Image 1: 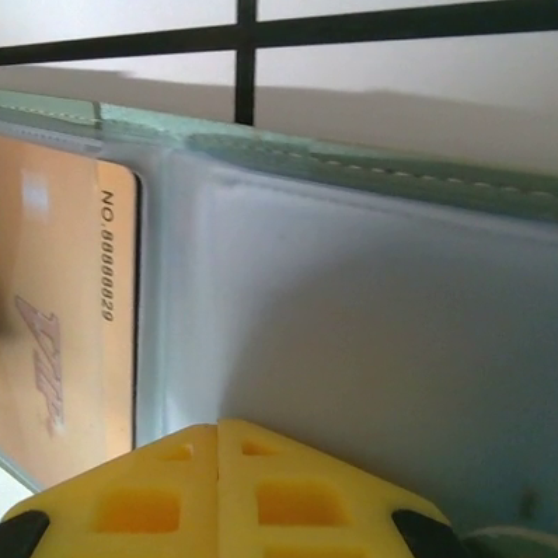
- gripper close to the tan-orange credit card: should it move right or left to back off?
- Right
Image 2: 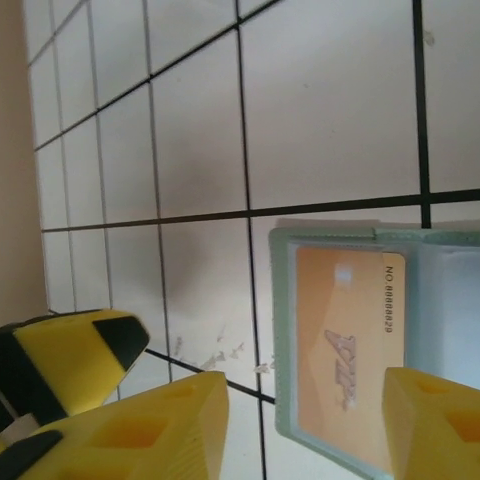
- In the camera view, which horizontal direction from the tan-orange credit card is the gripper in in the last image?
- Left
